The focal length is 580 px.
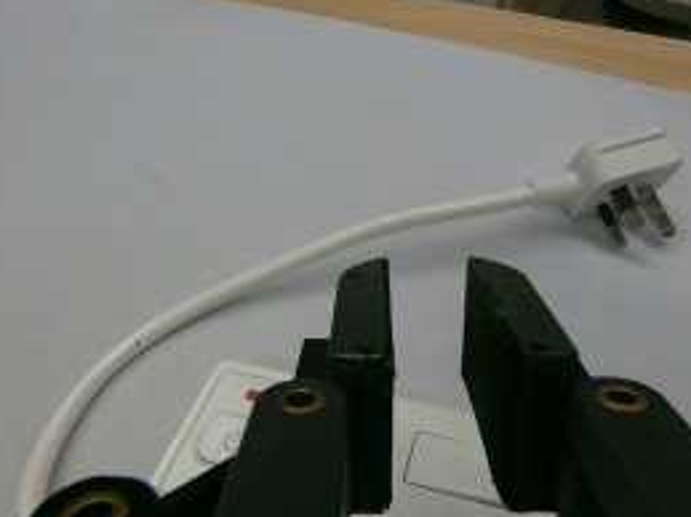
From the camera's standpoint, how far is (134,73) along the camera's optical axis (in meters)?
0.355

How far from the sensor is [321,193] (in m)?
0.254

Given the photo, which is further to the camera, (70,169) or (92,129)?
(92,129)

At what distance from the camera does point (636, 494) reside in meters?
0.054

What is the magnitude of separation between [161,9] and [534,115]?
0.937 feet

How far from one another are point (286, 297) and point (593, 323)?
107mm

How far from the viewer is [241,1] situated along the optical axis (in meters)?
0.452

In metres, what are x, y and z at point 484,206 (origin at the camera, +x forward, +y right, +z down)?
(0.206, 0.050, -0.019)

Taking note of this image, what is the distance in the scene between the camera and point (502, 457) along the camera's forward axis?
0.275 feet

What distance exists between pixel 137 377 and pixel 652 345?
0.169 m

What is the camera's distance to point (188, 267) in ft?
0.759

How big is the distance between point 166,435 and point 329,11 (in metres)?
0.342

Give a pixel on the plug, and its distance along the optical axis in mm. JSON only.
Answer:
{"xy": [622, 177], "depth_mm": 194}

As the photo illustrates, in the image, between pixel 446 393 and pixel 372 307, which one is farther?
pixel 446 393

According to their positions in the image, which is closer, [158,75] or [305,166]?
[305,166]

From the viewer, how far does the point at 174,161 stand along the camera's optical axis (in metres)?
0.284

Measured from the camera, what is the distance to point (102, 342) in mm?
210

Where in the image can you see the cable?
[254, 275]

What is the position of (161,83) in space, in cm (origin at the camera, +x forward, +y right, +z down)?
(34.2, -10.6, -10.1)

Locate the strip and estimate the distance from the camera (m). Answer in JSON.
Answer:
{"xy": [214, 435], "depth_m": 0.147}
